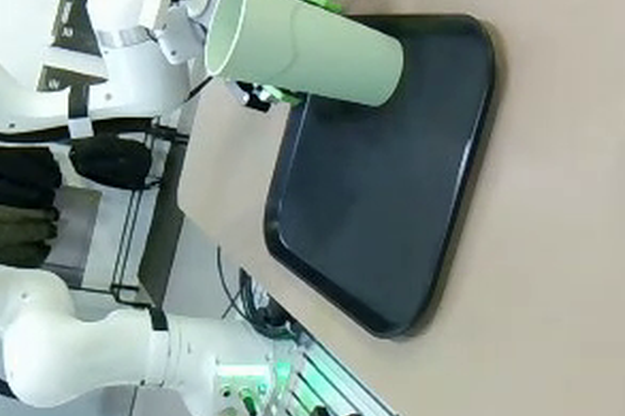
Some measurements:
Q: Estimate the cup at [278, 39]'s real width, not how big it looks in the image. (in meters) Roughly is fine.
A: Roughly 0.07 m
